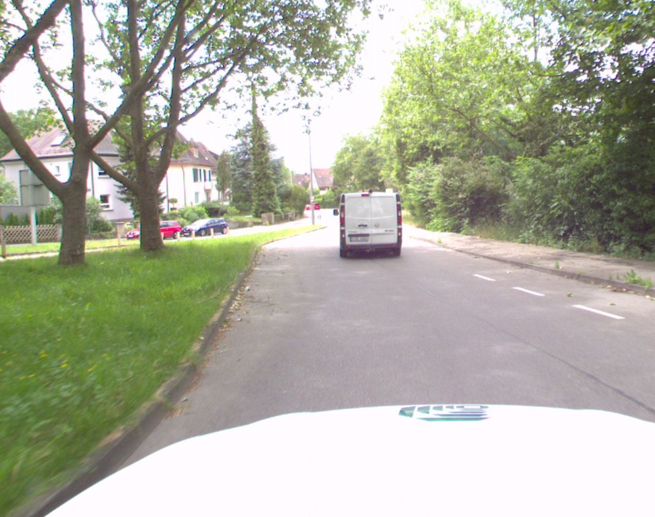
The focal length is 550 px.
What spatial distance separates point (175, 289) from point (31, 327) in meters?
2.27

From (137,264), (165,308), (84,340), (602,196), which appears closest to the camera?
(84,340)

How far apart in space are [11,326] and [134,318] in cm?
140

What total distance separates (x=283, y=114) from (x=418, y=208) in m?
15.8

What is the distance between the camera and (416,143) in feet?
114

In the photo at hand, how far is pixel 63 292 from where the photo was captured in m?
9.52

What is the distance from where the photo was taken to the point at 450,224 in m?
25.6

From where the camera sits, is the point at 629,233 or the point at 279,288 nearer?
the point at 279,288

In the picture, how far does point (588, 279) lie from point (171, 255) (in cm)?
1185

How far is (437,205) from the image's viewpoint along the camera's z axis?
89.8ft

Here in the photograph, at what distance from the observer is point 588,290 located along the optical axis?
8766mm

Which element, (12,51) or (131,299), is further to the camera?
(131,299)

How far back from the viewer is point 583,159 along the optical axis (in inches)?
574

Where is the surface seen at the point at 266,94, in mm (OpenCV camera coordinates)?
(-2084, -5915, 20365)

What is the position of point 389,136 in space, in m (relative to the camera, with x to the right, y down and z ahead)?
(4.86, -9.15, 40.99)

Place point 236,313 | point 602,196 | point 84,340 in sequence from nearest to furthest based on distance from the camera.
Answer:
1. point 84,340
2. point 236,313
3. point 602,196

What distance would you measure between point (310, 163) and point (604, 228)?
3385cm

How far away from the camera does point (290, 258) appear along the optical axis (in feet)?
55.9

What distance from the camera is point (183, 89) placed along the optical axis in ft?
61.8

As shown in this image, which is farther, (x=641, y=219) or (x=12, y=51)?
(x=641, y=219)

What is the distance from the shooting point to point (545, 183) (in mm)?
17848

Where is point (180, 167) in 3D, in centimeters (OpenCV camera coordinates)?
(-1637, -1071, 6814)

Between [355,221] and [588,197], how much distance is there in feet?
21.3
